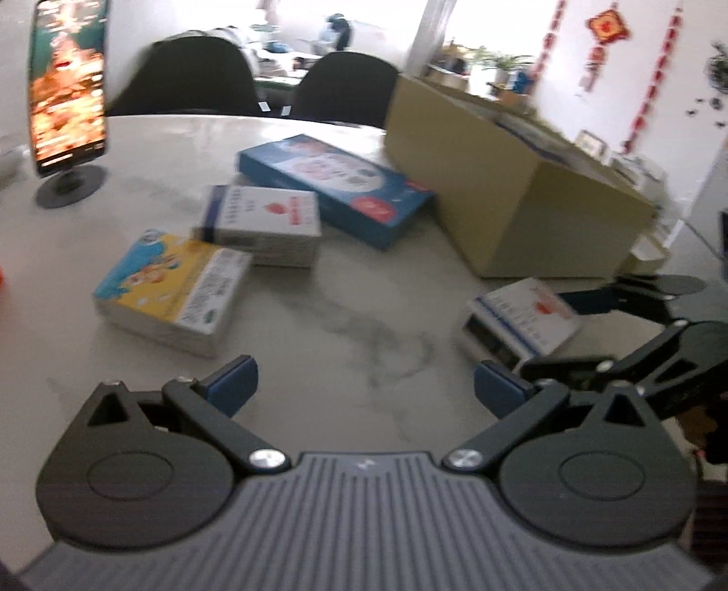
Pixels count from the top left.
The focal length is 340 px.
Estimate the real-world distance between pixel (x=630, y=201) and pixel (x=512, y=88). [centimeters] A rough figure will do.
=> 353
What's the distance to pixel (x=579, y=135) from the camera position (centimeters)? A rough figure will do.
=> 228
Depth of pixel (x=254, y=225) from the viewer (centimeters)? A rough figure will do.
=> 21
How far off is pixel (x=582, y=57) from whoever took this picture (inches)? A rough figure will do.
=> 81
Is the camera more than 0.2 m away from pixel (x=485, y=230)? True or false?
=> true
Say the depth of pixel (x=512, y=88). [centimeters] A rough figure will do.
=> 290
